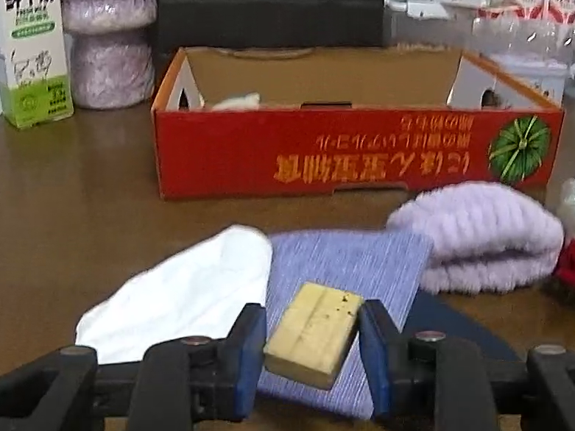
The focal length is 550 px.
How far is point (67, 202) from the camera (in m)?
0.402
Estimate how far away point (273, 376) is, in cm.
22.7
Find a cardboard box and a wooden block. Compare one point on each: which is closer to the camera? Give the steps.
Cardboard box: pixel (417, 119), depth ≈ 40.5 cm
Wooden block: pixel (310, 341), depth ≈ 14.2 cm
Compare the depths: 14.2 < 40.5
Closer to the camera: wooden block
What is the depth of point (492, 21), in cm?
68.5
